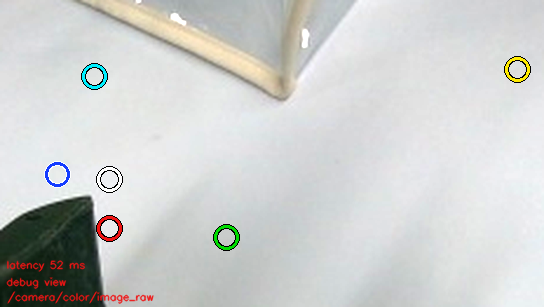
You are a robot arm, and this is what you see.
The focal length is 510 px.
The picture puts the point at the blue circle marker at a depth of 0.229 metres.
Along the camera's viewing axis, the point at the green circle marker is 0.212 metres out.
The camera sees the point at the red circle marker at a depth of 0.216 metres.
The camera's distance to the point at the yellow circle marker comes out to 0.249 metres.
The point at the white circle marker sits 0.227 metres from the camera.
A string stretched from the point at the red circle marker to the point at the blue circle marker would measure 0.037 metres.
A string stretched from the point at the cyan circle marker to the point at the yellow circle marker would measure 0.208 metres.
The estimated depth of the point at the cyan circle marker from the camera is 0.255 metres.
